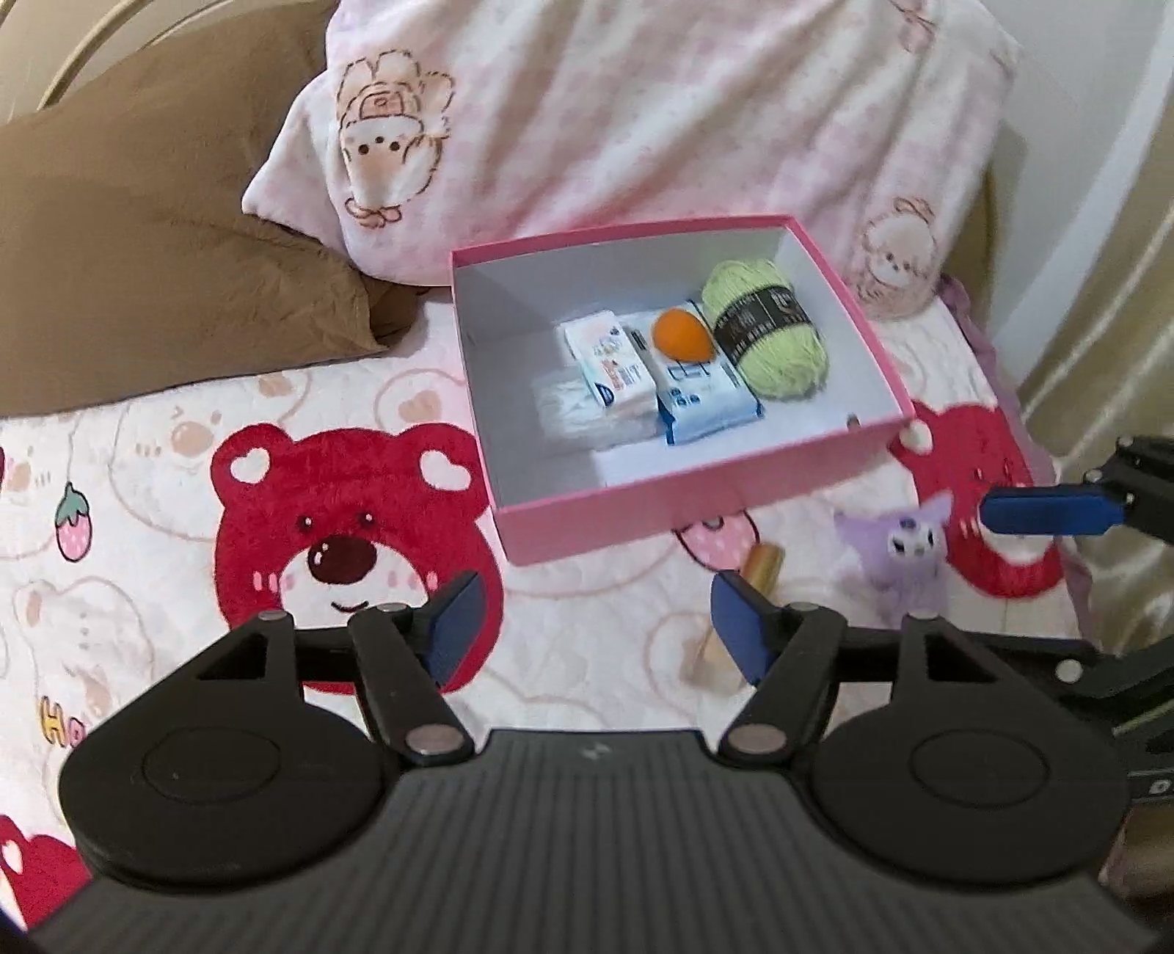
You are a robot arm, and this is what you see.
the white tissue pack at [610, 360] → the bedspread at [345, 529] length (millimeters)	234
deeper of the pink box at [690, 500] and the white tissue pack at [610, 360]	white tissue pack
line length the orange sponge at [683, 335] to the pink box at [690, 500] (millimeters)	145
Euclidean distance the pink blanket at [661, 125] to the blue wipes pack at [705, 404] (millimeters)	224
the purple plush toy at [910, 551] distance from lens (millimeters)	367
